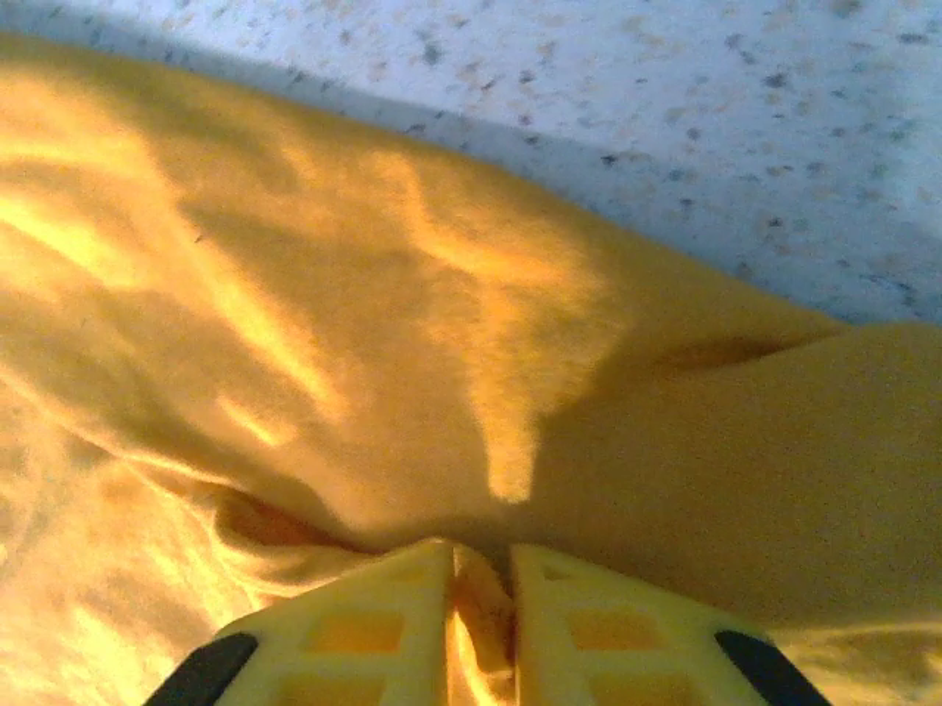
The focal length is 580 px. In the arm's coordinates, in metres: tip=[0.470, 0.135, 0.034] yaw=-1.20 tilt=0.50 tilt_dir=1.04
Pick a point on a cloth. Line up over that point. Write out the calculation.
Cloth: pixel (309, 344)
Spot straight below the gripper: (485, 567)
Gap right in the image ≈ -0.037 m
Gap up in the image ≈ 0.036 m
Image right, in the arm's axes = (cos(yaw), sin(yaw)) = (cos(-1.20), sin(-1.20)) = (0.362, -0.932)
Image up, in the arm's axes = (-sin(yaw), cos(yaw)) = (0.932, 0.362)
Move = gap right · image right + gap up · image up = -0.037 · (0.362, -0.932) + 0.036 · (0.932, 0.362) = (0.020, 0.048) m
Target = tip + move = (0.470, 0.135) + (0.020, 0.048) = (0.490, 0.183) m
Length of the move = √(0.020² + 0.048²) = 0.052 m
Lined up already (within 0.02 m)? 0.052 ≥ 0.02, so no
